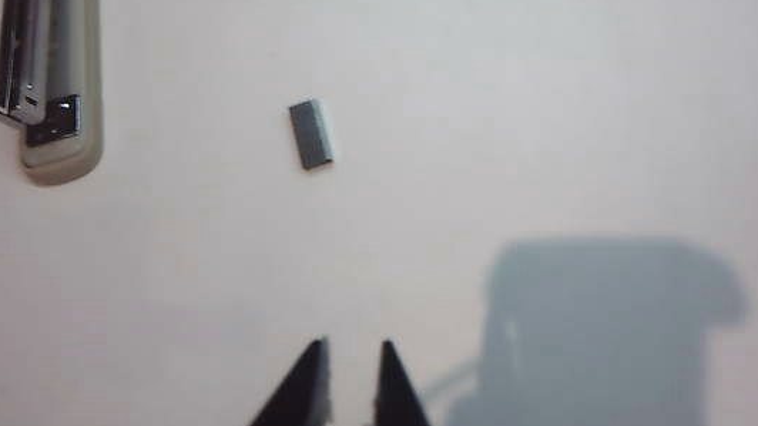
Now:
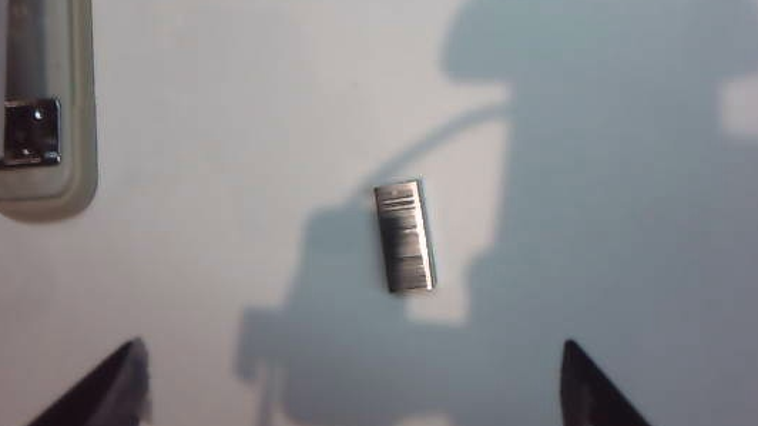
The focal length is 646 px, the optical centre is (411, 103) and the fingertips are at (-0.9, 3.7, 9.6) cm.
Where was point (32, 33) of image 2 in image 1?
[61, 58]
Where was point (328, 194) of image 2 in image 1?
[258, 117]
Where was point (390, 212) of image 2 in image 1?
[299, 119]
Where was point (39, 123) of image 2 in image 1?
[64, 112]
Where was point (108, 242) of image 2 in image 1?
[109, 188]
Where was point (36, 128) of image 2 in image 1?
[62, 117]
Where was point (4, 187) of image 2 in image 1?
[37, 156]
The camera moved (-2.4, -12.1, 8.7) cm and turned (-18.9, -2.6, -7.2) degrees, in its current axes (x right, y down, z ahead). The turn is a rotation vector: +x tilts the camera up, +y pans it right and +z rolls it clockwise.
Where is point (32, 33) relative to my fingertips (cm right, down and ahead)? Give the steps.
In image 1: (61, 58)
Lens distortion: small
With the camera's turn undone = (61, 58) rotated by (18.9, 2.6, 7.2) degrees = (91, -212)
Parallax in y = -212 - 33 = -245 px
Pixels from centre = -212 - 103 = -315 px
Depth = (focal length · move down - pixels from centre · move ahead) / parallax = (646 · (-12.1) - (-315) · 8.7) / (-245) = (-7816.6 - (-2740.5)) / (-245) = -5076.1 / (-245) = 20.7 cm
Right of the camera = (x - centre x) · depth / focal length = (32 - 411) · 20.7 / 646 = -12.1 cm
Down from the camera = (y - centre y) · depth / focal length = (33 - 103) · 20.7 / 646 = -2.2 cm
From the fingertips = (right, down, depth) - fingertips = (-12.1, -2.2, 20.7) - (-0.9, 3.7, 9.6) = (-11.2, -5.9, 11.1) cm
Would the fingertips close on that exact spot? no
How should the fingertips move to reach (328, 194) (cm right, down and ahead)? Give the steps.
In image 1: (258, 117)
Lens distortion: small
With the camera's turn undone = (258, 117) rotated by (18.9, 2.6, 7.2) degrees = (295, -120)
Parallax in y = -120 - 194 = -314 px
Pixels from centre = -120 - 103 = -223 px
Depth = (focal length · move down - pixels from centre · move ahead) / parallax = (646 · (-12.1) - (-223) · 8.7) / (-314) = (-7816.6 - (-1940.1)) / (-314) = -5876.5 / (-314) = 18.7 cm
Right of the camera = (x - centre x) · depth / focal length = (328 - 411) · 18.7 / 646 = -2.4 cm
Down from the camera = (y - centre y) · depth / focal length = (194 - 103) · 18.7 / 646 = 2.6 cm
From the fingertips = (right, down, depth) - fingertips = (-2.4, 2.6, 18.7) - (-0.9, 3.7, 9.6) = (-1.5, -1.1, 9.1) cm
Would the fingertips close on that exact spot? no
